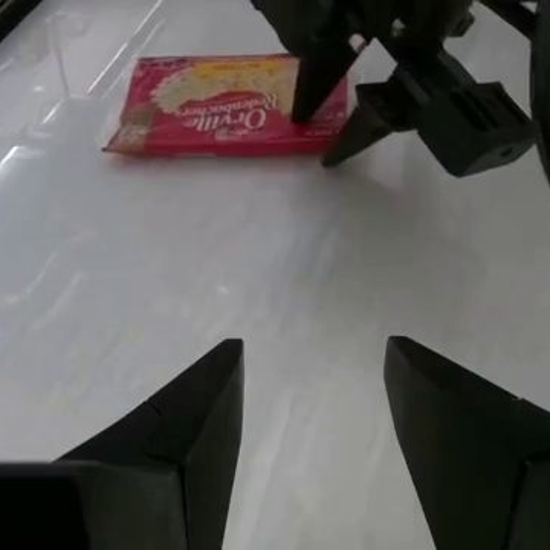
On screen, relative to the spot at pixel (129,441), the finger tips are higher.
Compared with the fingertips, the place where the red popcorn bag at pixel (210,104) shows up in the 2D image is higher.
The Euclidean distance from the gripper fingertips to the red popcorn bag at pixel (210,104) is 26.9 centimeters.
